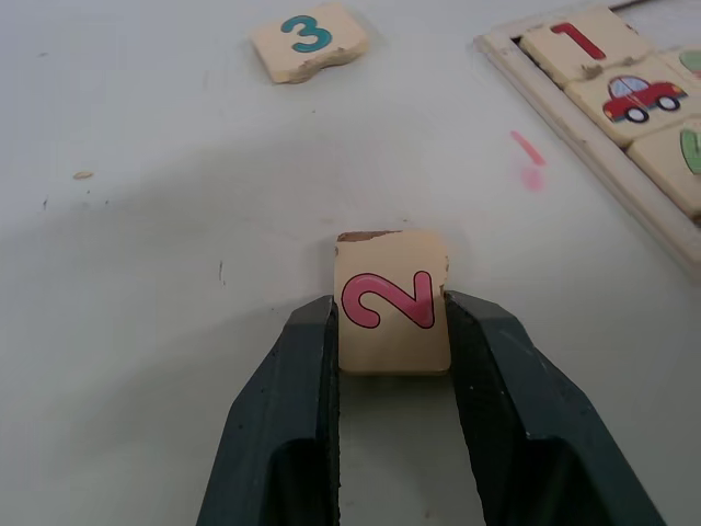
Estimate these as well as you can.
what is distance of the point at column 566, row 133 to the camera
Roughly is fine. 13 centimetres
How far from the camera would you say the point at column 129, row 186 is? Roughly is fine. 12 centimetres
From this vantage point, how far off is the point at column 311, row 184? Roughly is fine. 12 centimetres
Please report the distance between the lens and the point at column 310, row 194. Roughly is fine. 12 centimetres
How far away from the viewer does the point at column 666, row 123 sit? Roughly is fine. 13 centimetres
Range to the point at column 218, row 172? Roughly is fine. 13 centimetres
